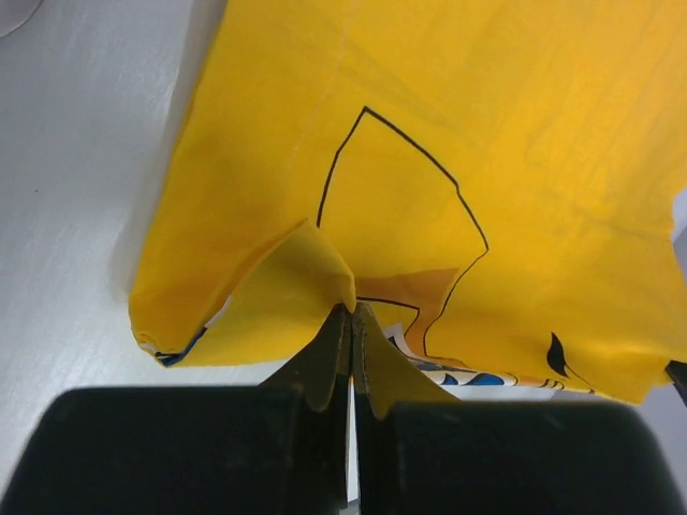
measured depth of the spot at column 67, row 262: 127 millimetres
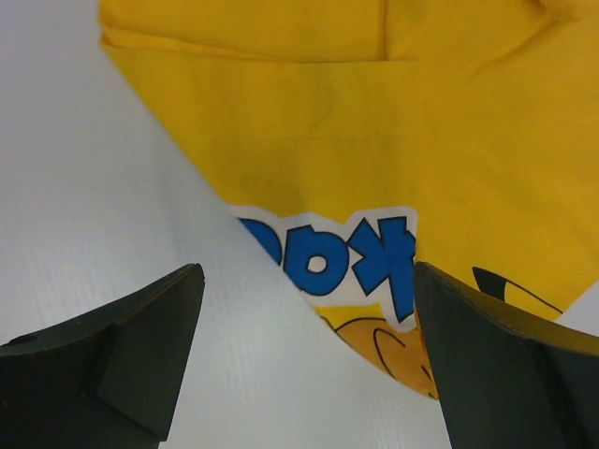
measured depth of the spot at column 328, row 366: 251 millimetres
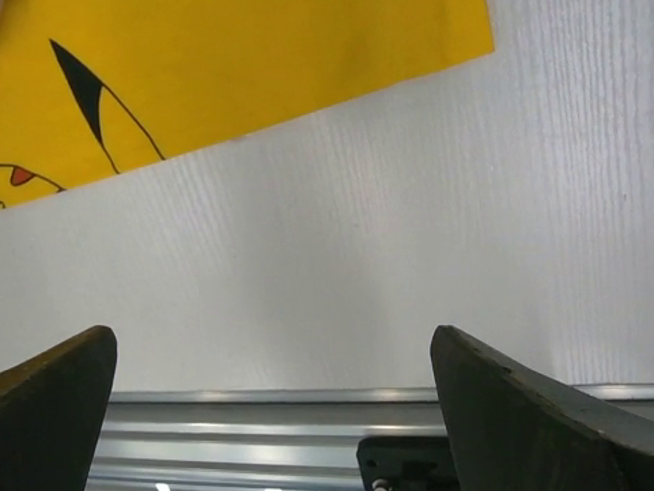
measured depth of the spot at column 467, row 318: 307 millimetres
